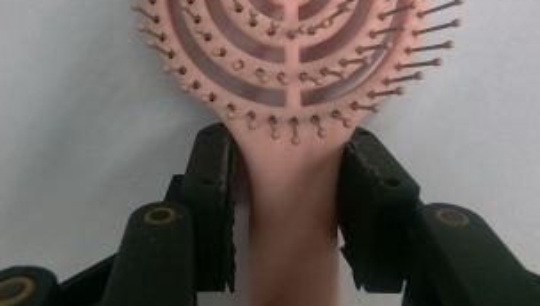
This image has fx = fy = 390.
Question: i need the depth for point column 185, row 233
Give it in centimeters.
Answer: In this image, the depth of point column 185, row 233 is roughly 6.5 cm.

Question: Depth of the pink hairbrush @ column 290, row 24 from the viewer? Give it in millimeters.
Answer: Looking through the camera, the pink hairbrush @ column 290, row 24 is about 76 mm away.

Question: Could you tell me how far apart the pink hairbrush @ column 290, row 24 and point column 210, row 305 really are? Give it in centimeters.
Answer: The distance of the pink hairbrush @ column 290, row 24 from point column 210, row 305 is about 7.8 cm.

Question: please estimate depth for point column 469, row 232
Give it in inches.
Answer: From the viewpoint of this photo, point column 469, row 232 is 2.6 in away.

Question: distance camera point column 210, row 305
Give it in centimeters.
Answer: The z-distance from the camera to point column 210, row 305 is 10.9 cm.

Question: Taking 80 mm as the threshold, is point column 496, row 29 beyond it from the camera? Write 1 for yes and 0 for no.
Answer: 1

